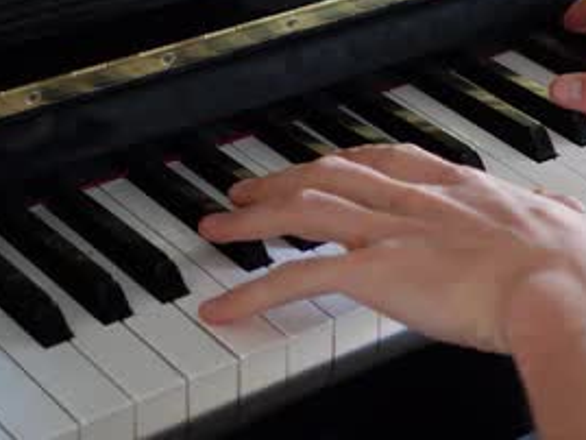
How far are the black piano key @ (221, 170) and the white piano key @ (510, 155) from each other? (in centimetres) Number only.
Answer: 13.5
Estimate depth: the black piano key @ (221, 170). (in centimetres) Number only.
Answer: 115.2
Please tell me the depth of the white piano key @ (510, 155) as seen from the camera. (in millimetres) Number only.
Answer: 1193
